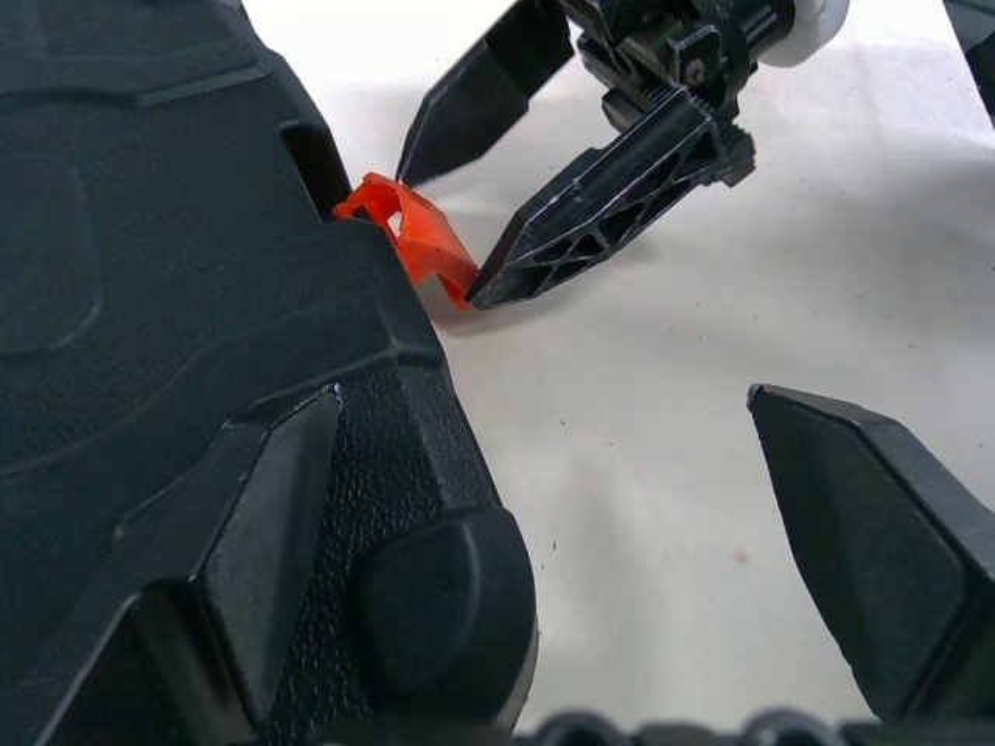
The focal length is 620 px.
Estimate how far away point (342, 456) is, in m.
0.099
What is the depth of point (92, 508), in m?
0.092
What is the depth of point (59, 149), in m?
0.136
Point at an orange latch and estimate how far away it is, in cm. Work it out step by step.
Pixel: (426, 244)
Endpoints: (359, 188), (470, 285)
Span in the image = √((470 − 359)² + (285 − 188)²) = 147 px
Real span ≈ 3.8 cm
Distance from the camera = focal length × real span / span in the image = 620 × 3.8 / 147 = 16.0 cm
